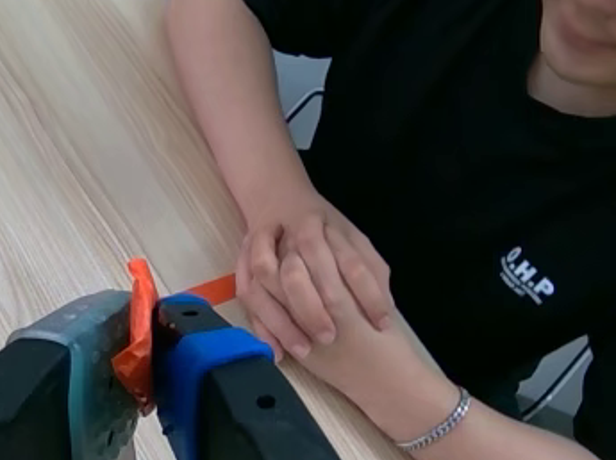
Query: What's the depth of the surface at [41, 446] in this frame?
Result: 3.5 inches
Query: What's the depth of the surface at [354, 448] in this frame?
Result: 20.1 inches
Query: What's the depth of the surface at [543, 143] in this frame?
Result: 22.3 inches
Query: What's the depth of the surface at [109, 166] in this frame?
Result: 21.5 inches
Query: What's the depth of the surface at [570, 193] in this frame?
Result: 22.4 inches
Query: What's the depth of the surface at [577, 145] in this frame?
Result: 21.9 inches
